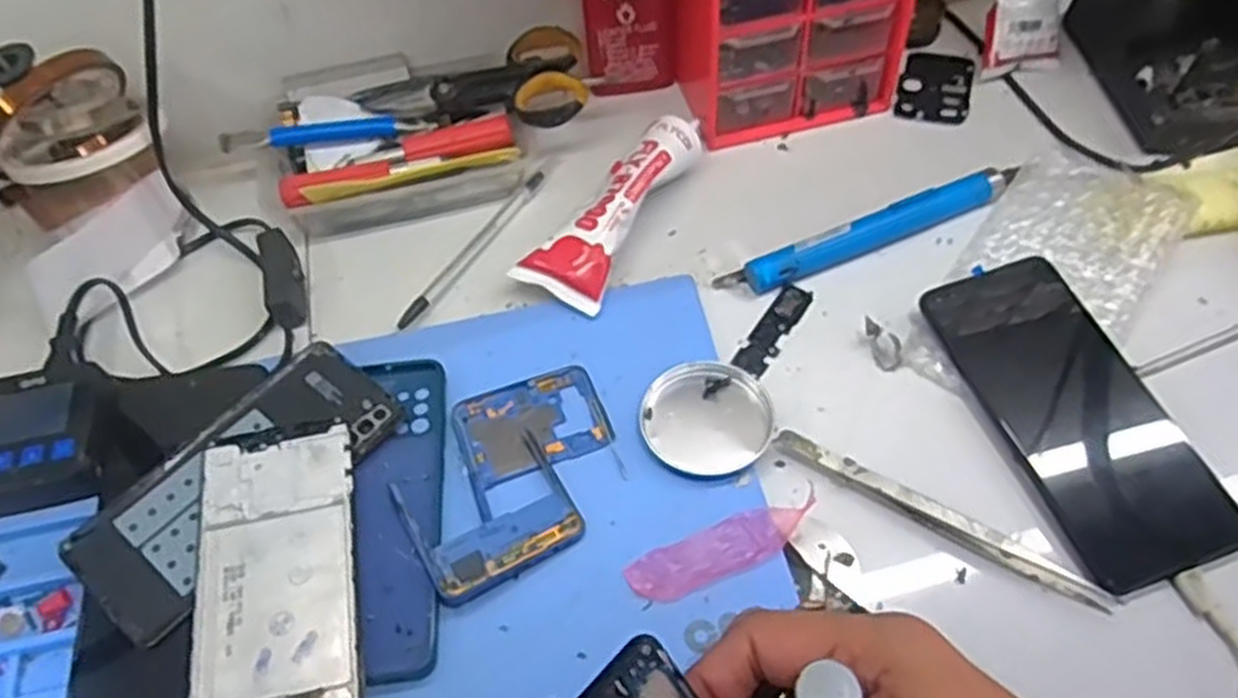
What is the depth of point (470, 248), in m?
0.511
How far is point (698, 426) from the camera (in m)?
0.429
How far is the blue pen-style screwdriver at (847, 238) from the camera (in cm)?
50.2
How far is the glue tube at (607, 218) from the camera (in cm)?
50.6
